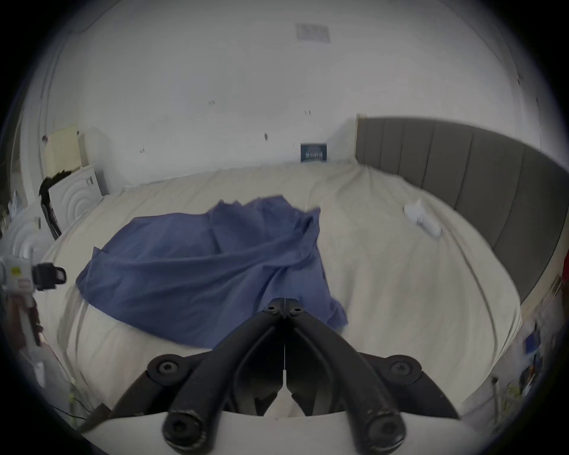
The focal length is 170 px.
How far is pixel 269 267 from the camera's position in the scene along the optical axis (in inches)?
8.99

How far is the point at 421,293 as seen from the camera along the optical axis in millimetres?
188

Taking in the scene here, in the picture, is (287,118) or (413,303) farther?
(287,118)

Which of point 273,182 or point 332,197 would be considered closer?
point 332,197

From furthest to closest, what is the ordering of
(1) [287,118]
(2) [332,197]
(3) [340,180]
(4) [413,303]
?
(1) [287,118] → (3) [340,180] → (2) [332,197] → (4) [413,303]

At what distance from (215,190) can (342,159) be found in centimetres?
88.8

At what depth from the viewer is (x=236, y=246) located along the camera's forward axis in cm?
27.6

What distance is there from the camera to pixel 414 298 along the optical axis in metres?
0.18

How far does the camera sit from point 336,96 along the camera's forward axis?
0.85 meters

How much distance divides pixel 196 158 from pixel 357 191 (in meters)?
1.04

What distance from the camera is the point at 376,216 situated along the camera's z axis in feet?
1.21

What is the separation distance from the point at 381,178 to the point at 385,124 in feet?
0.97

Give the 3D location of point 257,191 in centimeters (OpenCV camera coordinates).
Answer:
(-9.0, -12.1, 54.7)

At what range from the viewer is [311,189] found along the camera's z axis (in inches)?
20.22

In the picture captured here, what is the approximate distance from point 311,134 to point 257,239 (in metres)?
0.97

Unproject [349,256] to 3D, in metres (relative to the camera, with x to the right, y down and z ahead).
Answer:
(0.111, 0.049, 0.271)

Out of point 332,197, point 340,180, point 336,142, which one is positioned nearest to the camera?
point 332,197

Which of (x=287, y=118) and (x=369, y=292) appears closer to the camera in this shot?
(x=369, y=292)

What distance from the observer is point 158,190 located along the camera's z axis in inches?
27.46

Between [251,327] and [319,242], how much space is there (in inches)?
9.66

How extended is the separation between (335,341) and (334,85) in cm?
126.6

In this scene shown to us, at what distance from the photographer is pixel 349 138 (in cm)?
100.6

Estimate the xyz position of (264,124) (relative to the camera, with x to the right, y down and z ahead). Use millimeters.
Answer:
(-128, -653, 936)
